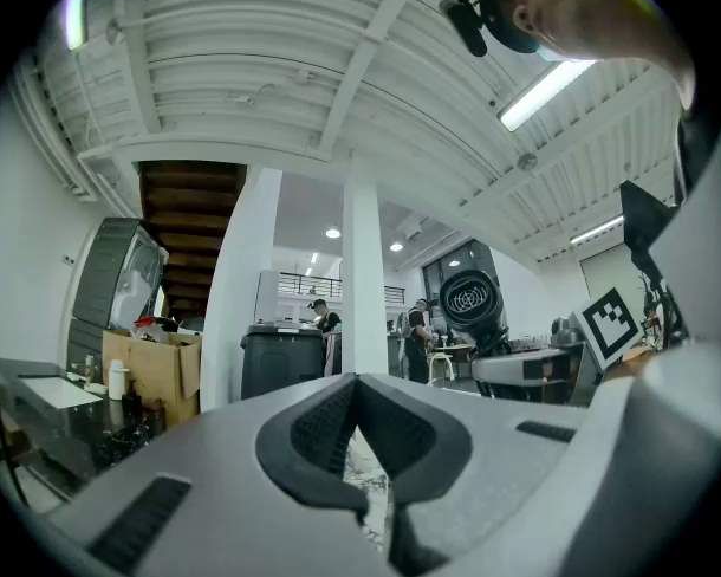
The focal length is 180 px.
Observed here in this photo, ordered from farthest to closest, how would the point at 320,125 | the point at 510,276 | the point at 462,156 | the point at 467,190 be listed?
the point at 510,276 → the point at 467,190 → the point at 462,156 → the point at 320,125

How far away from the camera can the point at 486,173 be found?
5.290 ft

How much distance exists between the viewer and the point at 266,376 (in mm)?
962

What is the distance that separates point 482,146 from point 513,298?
468.3 centimetres

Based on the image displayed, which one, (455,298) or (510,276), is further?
(510,276)

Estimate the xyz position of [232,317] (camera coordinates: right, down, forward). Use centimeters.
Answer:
(-94.0, 21.3, 113.5)

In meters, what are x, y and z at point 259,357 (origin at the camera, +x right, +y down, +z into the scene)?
(-0.627, 0.431, 0.980)

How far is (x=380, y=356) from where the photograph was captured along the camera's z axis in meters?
0.981

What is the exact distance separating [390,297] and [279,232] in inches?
161.61

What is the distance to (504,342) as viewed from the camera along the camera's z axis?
170 mm

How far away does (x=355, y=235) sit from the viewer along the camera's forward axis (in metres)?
1.163

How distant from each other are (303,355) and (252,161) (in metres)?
1.645

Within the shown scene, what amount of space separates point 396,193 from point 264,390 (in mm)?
2024

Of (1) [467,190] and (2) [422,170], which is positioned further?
(1) [467,190]

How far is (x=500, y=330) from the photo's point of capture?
17.3 cm

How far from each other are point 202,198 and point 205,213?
215 millimetres

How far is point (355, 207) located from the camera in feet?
4.080

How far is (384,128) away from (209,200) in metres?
1.855

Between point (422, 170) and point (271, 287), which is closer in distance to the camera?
point (422, 170)

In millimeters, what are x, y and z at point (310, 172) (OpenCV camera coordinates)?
(-451, -1054, 1412)

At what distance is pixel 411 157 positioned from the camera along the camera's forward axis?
1542mm

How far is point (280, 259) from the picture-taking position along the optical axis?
4964mm

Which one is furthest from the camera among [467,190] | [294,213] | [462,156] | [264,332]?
[294,213]
